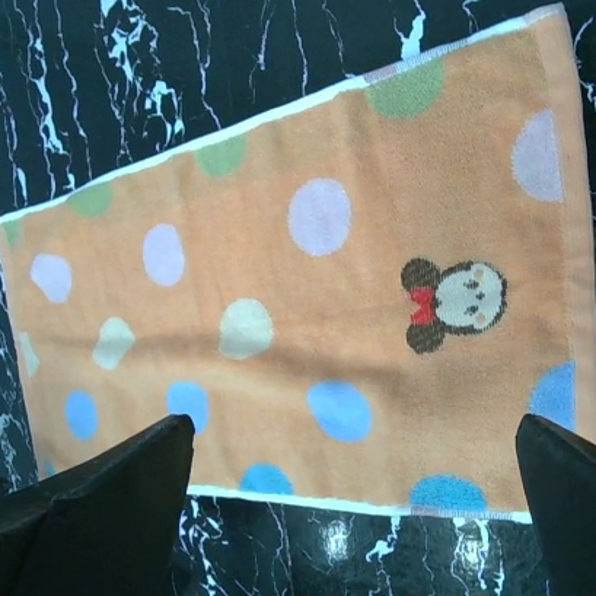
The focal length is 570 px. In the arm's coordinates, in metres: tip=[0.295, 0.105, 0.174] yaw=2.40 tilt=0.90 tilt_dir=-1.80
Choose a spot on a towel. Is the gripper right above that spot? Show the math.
Towel: pixel (346, 279)
Going straight down, the gripper lands at: (524, 361)
Offset right in the picture ≈ -0.103 m
Offset up in the picture ≈ 0.041 m
Picture right, in the arm's axes = (cos(yaw), sin(yaw)) = (cos(2.40), sin(2.40)) = (-0.737, 0.675)
Picture up, in the arm's axes = (-sin(yaw), cos(yaw)) = (-0.675, -0.737)
Move = offset right × picture right + offset up × picture up = -0.103 × (-0.737, 0.675) + 0.041 × (-0.675, -0.737) = (0.048, -0.100) m
Goal = tip + move = (0.295, 0.105) + (0.048, -0.100) = (0.343, 0.005) m
Distance to move = √(0.048² + (-0.100)²) = 0.111 m
Lined up (within 0.02 m)? 0.111 ≥ 0.02, so no
